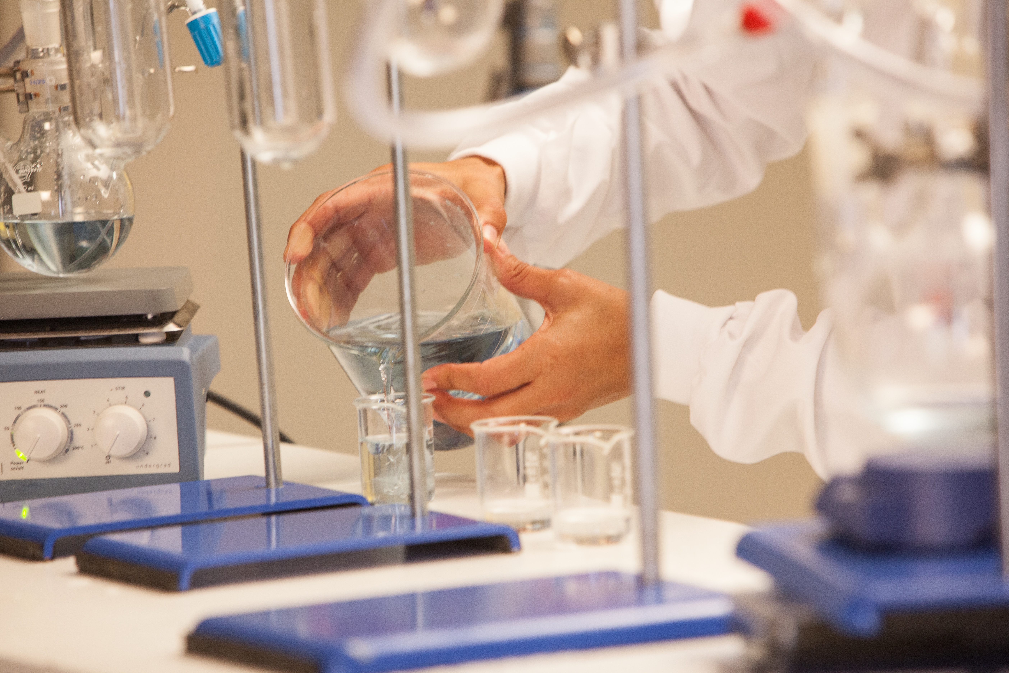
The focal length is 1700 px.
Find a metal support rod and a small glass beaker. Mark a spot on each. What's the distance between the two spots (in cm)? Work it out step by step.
Metal support rod: at (409, 303), depth ≈ 88.3 cm
Small glass beaker: at (590, 482), depth ≈ 88.6 cm
Gap in the image plane ≈ 13.3 cm
Depth gap = 88.6 − 88.3 = 0.3 cm
Total distance = √(gap in the image plane² + depth gap²) = √(13.3² + 0.3²) = 13.3 cm
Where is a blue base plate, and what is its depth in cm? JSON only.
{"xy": [286, 547], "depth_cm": 84.5}
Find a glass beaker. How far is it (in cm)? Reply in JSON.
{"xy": [371, 286], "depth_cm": 106.2}
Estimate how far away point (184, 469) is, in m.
1.041
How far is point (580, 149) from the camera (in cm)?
138.2
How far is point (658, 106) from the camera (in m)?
1.400
